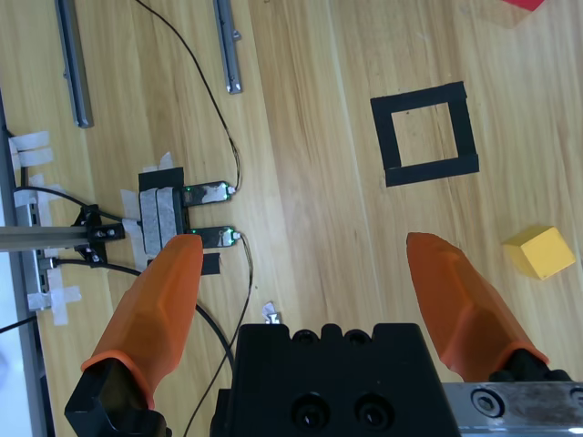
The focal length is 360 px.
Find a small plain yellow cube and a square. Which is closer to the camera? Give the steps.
Small plain yellow cube: at (539, 250), depth ≈ 34.7 cm
Square: at (452, 95), depth ≈ 39.3 cm
Comparison: 34.7 < 39.3
Closer: small plain yellow cube
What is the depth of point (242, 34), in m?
0.415
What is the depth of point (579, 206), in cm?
38.0
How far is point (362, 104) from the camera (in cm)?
40.3
